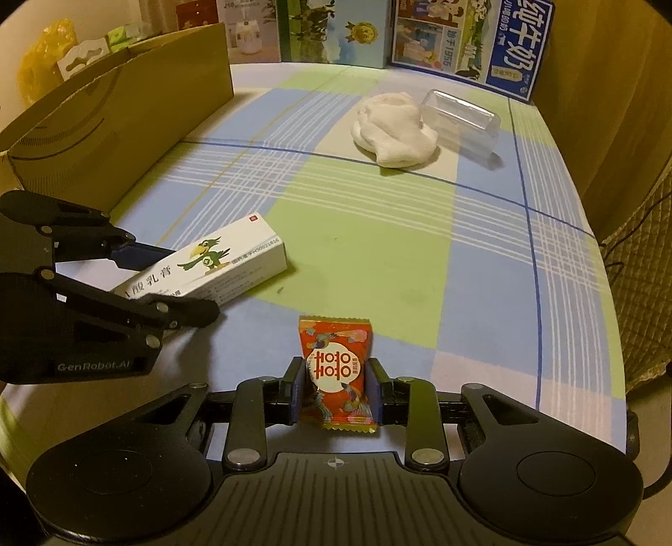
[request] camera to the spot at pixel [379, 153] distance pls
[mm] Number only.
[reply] 268
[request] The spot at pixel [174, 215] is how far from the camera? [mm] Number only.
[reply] 249
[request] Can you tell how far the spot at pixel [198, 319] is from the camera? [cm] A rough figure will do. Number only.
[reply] 17
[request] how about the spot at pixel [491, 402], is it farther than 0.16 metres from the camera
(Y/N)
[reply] N
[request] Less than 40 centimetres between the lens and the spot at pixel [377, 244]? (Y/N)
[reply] Y
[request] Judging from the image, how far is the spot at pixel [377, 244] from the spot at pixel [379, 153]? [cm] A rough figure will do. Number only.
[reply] 10
